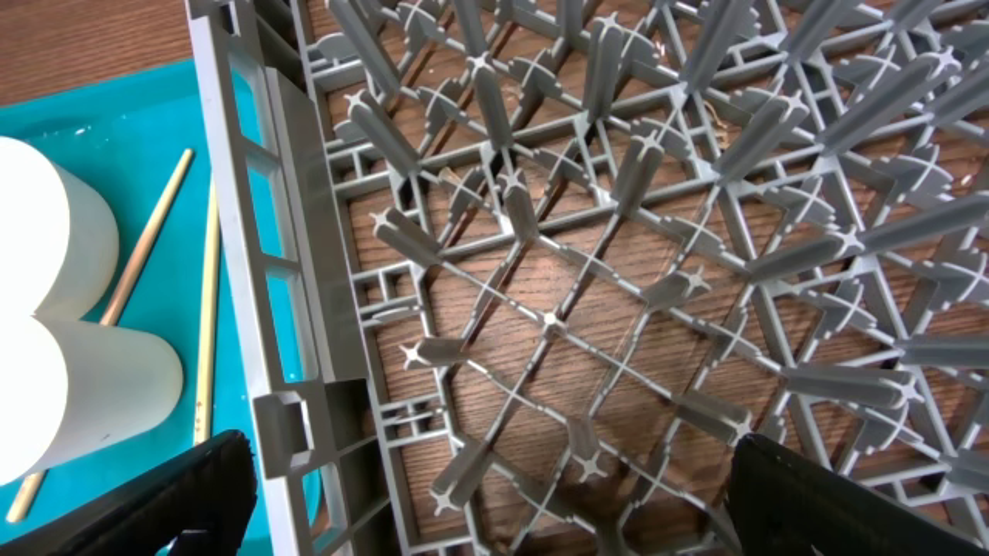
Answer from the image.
Prompt: If you read the photo like a line of English text, does the grey rack at x=829, y=105 come before or after the middle?
Response: after

Prompt: Should the camera pan left to bring the grey rack at x=829, y=105 to the centre of the shot?
Response: no

